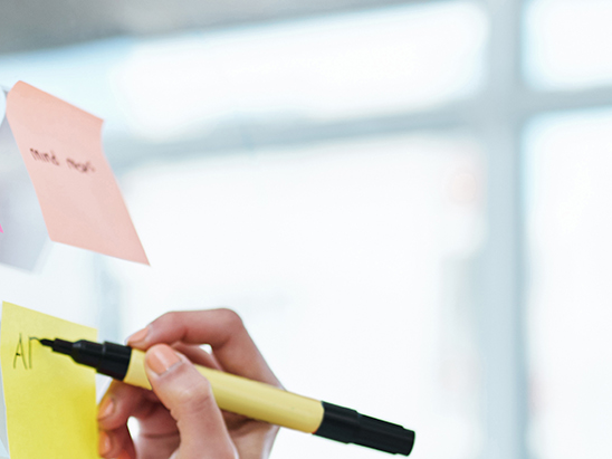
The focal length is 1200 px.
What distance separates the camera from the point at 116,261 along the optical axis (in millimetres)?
580

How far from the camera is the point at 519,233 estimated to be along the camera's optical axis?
1234mm

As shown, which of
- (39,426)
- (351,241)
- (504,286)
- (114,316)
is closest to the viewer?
(39,426)

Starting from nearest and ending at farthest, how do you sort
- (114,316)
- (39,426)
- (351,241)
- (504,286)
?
(39,426), (114,316), (351,241), (504,286)

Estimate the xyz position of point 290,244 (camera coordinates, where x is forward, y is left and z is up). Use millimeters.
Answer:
(800, 11, -10)

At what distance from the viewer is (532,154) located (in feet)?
4.18

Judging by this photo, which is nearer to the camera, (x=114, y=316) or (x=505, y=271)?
(x=114, y=316)

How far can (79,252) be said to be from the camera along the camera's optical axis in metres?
0.55

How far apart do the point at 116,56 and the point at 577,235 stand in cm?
81

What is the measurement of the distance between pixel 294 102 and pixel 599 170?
2.21ft

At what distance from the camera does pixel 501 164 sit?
121 centimetres

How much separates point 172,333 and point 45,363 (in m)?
0.08

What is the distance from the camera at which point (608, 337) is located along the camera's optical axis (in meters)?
1.41

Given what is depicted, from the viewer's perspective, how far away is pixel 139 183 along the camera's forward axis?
0.62 metres

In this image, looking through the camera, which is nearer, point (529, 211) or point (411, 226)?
point (411, 226)

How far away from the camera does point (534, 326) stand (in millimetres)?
1288

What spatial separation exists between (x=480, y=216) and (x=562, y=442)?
0.34m

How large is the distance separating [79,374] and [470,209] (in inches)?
26.6

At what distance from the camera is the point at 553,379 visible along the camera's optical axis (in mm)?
1352

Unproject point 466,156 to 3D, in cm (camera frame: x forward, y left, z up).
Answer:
(110, -14, 6)

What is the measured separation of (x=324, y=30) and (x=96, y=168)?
0.35 m

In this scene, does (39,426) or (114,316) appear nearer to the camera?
(39,426)

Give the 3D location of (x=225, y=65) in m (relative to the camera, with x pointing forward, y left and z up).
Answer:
(0.76, 0.05, 0.10)
